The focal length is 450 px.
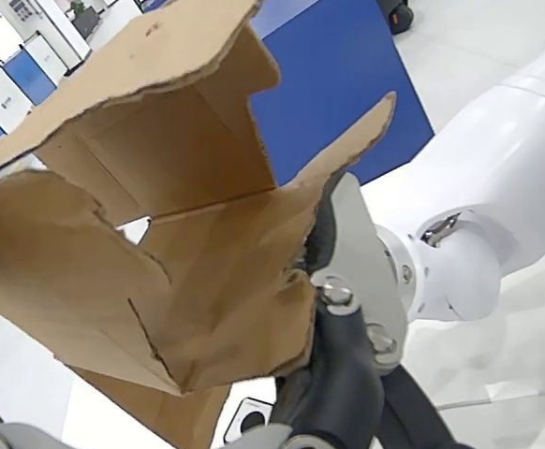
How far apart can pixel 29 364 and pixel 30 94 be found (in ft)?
17.186

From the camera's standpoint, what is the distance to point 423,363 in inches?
18.00

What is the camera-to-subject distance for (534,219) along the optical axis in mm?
369

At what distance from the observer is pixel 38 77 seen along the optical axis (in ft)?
20.145

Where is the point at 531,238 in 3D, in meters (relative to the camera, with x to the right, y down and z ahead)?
(0.181, 0.009, 0.377)

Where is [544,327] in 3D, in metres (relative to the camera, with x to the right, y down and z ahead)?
(0.217, 0.082, 0.436)

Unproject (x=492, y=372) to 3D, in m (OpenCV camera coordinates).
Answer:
(0.174, 0.119, 0.429)

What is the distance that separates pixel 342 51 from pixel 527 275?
66.1 centimetres

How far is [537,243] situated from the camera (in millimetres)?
381

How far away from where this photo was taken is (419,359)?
0.463m

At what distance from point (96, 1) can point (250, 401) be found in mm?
7906

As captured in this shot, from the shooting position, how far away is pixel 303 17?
3.065 ft

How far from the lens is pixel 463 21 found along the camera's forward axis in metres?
2.247

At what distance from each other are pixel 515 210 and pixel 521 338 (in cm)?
13.2

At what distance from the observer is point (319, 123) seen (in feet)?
3.503

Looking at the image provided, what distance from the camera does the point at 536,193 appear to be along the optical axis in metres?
0.363
